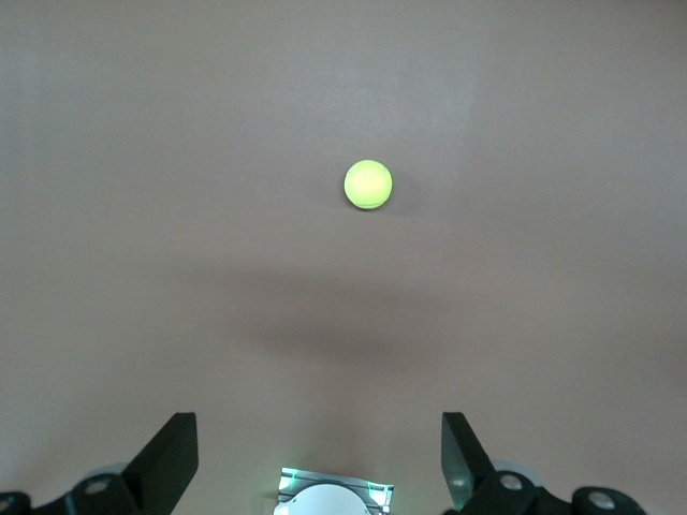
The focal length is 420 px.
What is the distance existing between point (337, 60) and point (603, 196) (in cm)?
42.9

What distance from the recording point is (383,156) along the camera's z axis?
1.951ft

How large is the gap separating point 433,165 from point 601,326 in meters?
0.365

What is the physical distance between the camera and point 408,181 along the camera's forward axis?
0.602 meters

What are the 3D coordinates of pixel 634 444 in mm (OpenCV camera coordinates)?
(478, 303, 684)

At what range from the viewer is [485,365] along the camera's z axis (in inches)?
25.94

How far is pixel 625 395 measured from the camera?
66.5 centimetres

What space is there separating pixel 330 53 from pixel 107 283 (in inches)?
18.86

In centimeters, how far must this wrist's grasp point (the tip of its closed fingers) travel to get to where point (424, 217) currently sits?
48.2

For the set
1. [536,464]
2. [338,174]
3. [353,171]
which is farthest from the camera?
[536,464]

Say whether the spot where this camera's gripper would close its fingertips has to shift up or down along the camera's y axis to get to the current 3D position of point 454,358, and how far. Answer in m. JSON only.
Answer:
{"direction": "down", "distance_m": 0.091}

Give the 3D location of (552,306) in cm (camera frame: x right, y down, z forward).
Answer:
(31.6, 6.8, 63.7)

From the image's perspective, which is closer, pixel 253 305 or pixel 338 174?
pixel 338 174

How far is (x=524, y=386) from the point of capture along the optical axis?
0.666 metres

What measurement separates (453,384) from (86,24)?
0.751m

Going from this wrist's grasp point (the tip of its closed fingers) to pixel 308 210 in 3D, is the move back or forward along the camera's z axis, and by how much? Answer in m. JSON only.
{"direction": "forward", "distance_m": 0.449}

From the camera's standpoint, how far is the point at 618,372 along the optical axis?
25.89 inches

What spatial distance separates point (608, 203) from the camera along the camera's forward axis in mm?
602

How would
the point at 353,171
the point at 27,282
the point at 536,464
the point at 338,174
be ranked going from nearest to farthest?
the point at 353,171
the point at 338,174
the point at 27,282
the point at 536,464

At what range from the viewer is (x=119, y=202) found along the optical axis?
2.019 feet

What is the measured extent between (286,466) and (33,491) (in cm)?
44.8

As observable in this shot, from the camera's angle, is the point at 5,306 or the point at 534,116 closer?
the point at 534,116

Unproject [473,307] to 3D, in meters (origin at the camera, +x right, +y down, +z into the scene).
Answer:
(0.195, 0.070, 0.639)

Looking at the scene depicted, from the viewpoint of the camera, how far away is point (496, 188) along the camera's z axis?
1.972 ft

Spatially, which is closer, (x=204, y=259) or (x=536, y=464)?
(x=204, y=259)

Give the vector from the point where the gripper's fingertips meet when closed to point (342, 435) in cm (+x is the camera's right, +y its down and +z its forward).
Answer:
(0.4, 22.6, 52.6)

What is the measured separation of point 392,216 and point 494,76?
236 millimetres
